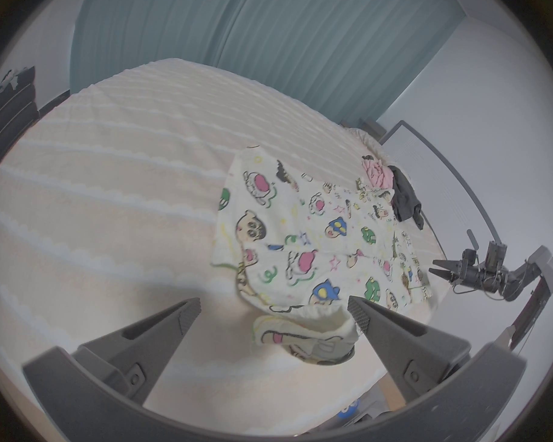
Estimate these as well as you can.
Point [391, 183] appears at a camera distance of 585 mm.
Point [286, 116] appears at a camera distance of 569 mm.
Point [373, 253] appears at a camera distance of 305 mm.
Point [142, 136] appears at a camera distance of 189 mm.
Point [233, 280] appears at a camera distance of 147 mm.
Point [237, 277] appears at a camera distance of 148 mm.
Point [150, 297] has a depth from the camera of 102 mm.
